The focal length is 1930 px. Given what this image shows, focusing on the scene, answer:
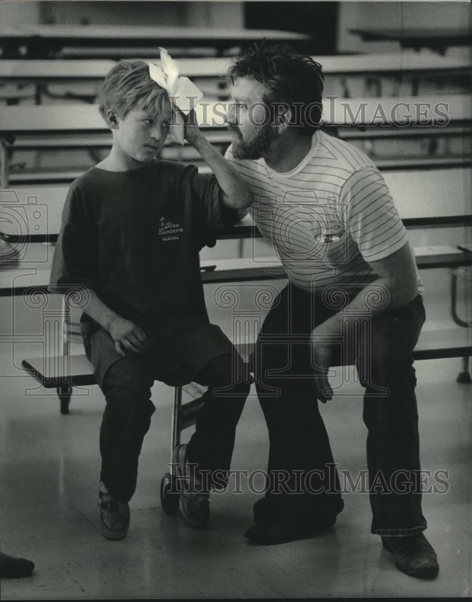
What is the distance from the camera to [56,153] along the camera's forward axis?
549 centimetres

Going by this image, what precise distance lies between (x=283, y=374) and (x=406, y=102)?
2.72 ft

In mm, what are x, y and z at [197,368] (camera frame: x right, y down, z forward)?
(-102, 181, 5160)

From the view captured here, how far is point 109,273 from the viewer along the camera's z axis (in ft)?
16.4

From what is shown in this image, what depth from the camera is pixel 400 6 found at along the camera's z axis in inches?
206

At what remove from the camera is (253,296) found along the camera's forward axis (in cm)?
535

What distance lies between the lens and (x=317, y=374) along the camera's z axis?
5250mm

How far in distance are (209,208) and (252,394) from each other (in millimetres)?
644

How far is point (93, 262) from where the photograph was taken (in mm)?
5008

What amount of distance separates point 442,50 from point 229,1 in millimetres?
585

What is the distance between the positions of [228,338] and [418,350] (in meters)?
0.60

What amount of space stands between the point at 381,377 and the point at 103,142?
97 centimetres

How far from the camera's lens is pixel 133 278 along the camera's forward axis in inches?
198

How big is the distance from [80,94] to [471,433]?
1492 millimetres

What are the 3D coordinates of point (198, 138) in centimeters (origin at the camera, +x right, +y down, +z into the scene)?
(-9, -41, 483)

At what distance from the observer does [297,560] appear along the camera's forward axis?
202 inches

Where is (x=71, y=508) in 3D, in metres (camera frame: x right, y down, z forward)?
(-0.45, 0.57, 5.33)

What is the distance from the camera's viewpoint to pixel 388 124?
5.36m
